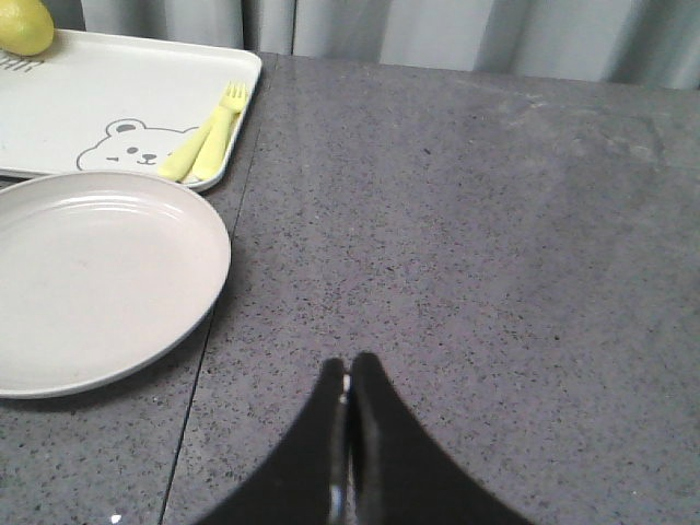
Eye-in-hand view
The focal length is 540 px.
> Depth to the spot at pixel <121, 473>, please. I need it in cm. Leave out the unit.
28.1
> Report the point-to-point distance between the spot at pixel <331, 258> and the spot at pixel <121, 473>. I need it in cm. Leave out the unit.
20.0
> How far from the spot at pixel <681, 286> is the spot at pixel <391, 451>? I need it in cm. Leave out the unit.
43.4
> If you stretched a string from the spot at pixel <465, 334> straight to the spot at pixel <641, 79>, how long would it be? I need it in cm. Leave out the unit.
53.3
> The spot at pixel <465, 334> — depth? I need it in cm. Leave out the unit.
37.0
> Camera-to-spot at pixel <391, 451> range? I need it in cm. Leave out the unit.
7.7
